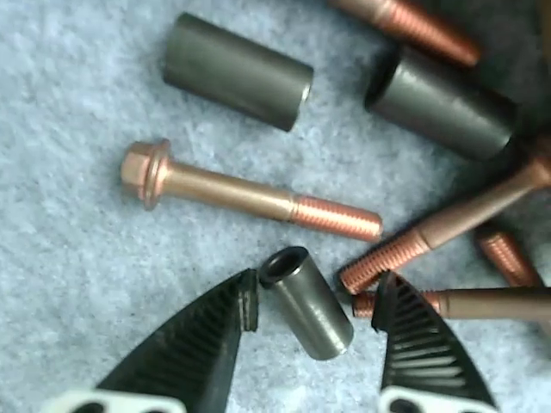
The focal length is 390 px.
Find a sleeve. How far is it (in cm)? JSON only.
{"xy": [306, 302], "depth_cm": 11.3}
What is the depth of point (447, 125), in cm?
9.2
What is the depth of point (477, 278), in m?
0.125
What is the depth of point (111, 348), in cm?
14.0
